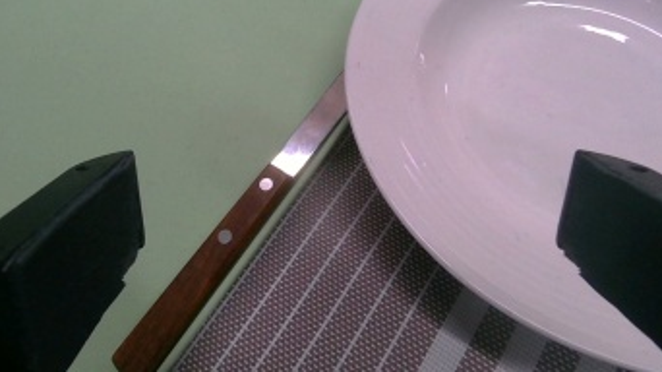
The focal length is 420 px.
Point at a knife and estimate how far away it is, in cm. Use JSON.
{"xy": [142, 351], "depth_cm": 15.4}
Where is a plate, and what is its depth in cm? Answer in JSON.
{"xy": [533, 49], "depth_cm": 20.3}
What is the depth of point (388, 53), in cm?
18.3
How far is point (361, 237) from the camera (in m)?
0.180
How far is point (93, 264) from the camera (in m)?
0.072
